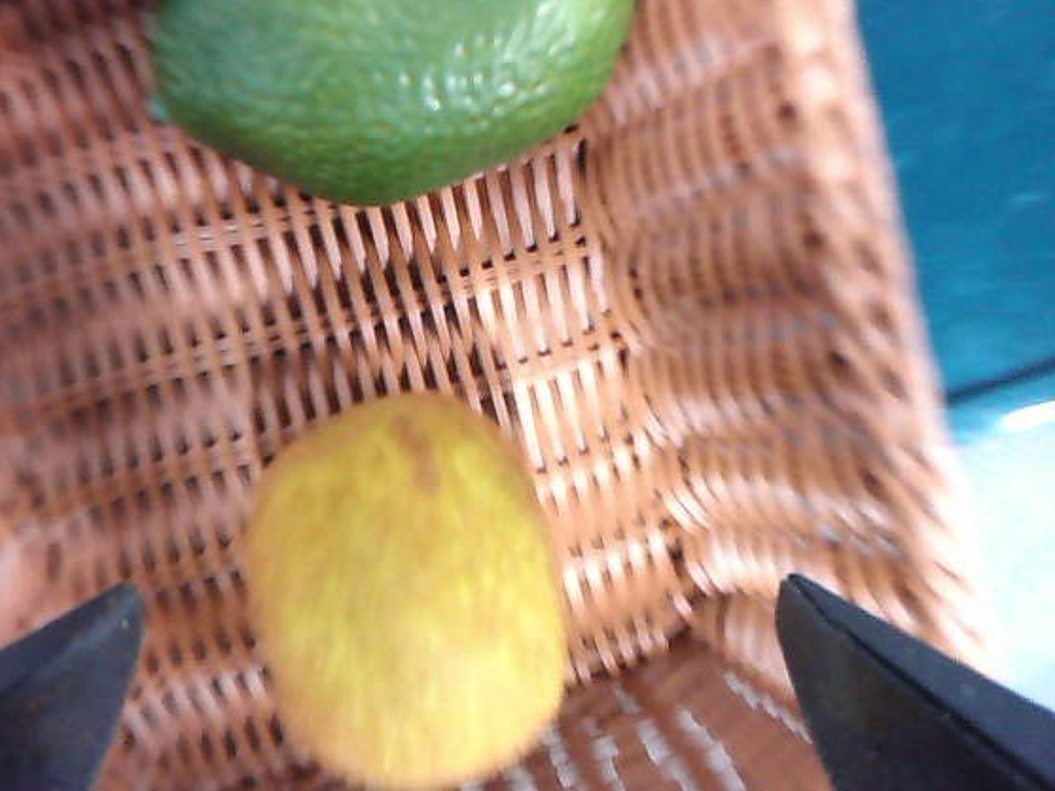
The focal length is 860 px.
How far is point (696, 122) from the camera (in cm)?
14.4
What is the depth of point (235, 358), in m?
0.181
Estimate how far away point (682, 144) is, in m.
0.148
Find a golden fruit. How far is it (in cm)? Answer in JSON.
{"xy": [406, 595], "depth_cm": 14.3}
